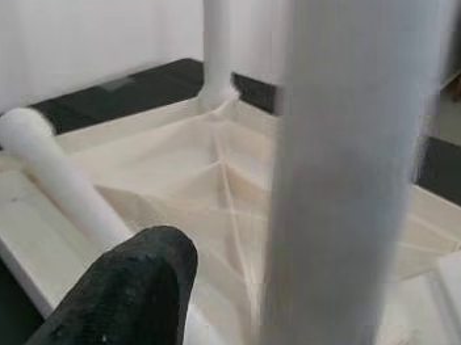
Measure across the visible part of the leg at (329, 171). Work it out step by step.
Real span ≈ 2.6 cm
Edges: (275, 166), (409, 180)
Span in the image = √((409 − 275)² + (180 − 166)²) = 135 px
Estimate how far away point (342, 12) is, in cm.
8.7
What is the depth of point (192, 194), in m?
0.495
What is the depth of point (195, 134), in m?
0.578
